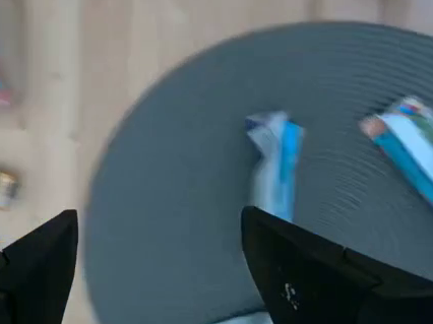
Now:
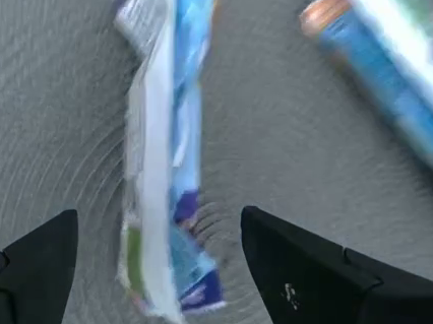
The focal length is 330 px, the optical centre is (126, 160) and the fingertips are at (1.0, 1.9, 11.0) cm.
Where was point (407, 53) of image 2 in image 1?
[421, 157]
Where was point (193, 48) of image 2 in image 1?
[290, 156]
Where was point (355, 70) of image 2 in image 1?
[393, 161]
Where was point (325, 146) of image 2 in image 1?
[374, 201]
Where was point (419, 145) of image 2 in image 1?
out of view
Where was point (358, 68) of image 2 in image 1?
[394, 160]
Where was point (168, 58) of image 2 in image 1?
[276, 164]
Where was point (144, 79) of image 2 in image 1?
[262, 171]
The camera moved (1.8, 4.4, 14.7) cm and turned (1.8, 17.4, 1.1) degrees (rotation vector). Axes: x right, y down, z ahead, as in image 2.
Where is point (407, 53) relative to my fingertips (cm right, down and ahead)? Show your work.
Match in image 1: (421, 157)
Lens distortion: small
Corrected for the turn = (421, 157) rotated by (-1.8, -17.4, -1.1) degrees = (276, 163)
Disparity in x = 276 − 407 = -131 px
Pixels from centre = 276 − 126 = 150 px
Depth = (focal length × move right − pixels from centre × move ahead) / disparity = (330 × 1.8 − 150 × 14.7) / (-131) = (594 − 2205) / (-131) = -1611 / (-131) = 12.3 cm
Right of the camera ≈ 10.6 cm
Down from the camera ≈ -4.1 cm
From the fingertips = (right, down, depth) − fingertips = (10.6, -4.1, 12.3) − (1.0, 1.9, 11.0) = (9.6, -6.0, 1.3) cm
Between the fingers? no
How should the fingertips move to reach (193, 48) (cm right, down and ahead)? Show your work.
Match in image 1: (290, 156)
Lens distortion: small
Corrected for the turn = (290, 156) rotated by (-1.8, -17.4, -1.1) degrees = (178, 164)
Disparity in y = 164 − 48 = 116 px
Pixels from centre = 164 − 160 = 4 px
Depth = (focal length × move down − pixels from centre × move ahead) / disparity = (330 × 4.4 − 4 × 14.7) / 116 = (1452 − 58.8) / 116 = 1393.2 / 116 = 12.0 cm
Right of the camera = (x − centre x) × depth / focal length = (193 − 126) × 12.0 / 330 = 2.4 cm
Down from the camera = (y − centre y) × depth / focal length = (48 − 160) × 12.0 / 330 = -4.1 cm
From the fingertips = (right, down, depth) − fingertips = (2.4, -4.1, 12.0) − (1.0, 1.9, 11.0) = (1.4, -6.0, 1.0) cm
Between the fingers? no
